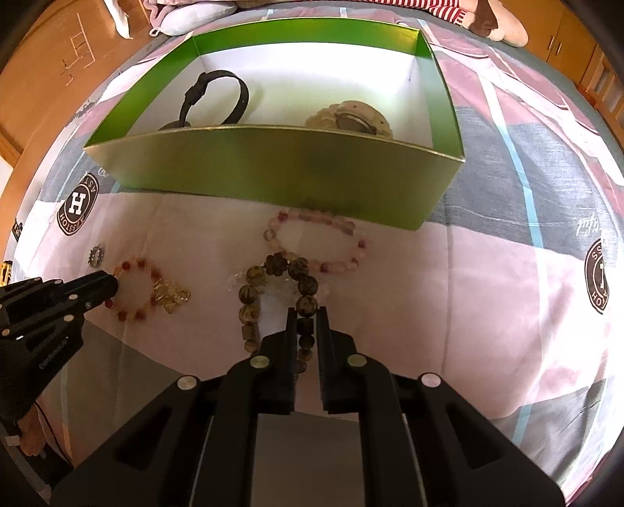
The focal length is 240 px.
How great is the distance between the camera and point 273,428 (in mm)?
114

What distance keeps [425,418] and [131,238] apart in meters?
0.228

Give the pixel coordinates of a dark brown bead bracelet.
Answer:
[272, 288]

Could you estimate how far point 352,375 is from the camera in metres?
0.072

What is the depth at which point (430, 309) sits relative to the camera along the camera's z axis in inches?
5.11

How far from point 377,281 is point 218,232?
11.1 cm

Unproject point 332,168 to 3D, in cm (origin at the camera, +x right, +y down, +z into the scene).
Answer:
(1.2, -4.2, 11.1)

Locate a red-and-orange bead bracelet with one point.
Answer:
(132,288)

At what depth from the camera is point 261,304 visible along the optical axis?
0.141 meters

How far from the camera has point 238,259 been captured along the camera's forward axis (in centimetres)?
15.2

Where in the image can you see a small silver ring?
(96,256)

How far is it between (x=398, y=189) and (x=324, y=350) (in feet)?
0.276

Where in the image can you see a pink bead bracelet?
(316, 245)

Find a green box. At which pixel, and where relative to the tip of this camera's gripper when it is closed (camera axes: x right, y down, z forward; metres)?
[272,164], offset (-0.019, -0.084, -0.010)

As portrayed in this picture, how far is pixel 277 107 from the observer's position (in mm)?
201

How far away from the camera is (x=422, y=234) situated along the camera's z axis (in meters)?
0.146

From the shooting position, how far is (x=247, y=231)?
15.8 cm

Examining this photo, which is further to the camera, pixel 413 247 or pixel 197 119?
pixel 197 119

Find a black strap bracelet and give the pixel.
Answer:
[218,97]

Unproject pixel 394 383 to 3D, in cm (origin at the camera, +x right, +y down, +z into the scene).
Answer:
(2.8, 4.1, 6.5)

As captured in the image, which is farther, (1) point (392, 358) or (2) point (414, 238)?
(2) point (414, 238)

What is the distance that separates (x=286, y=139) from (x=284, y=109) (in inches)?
5.23

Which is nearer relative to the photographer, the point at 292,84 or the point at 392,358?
the point at 392,358
